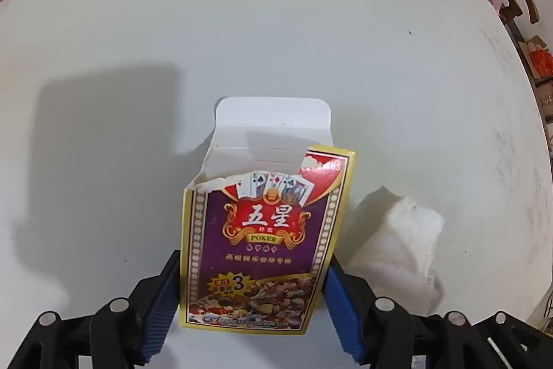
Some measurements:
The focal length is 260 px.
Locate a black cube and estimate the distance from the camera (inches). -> I don't see a black cube.
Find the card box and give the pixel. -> 261,242
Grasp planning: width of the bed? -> I'd need a view that shows the bed, and this one doesn't.
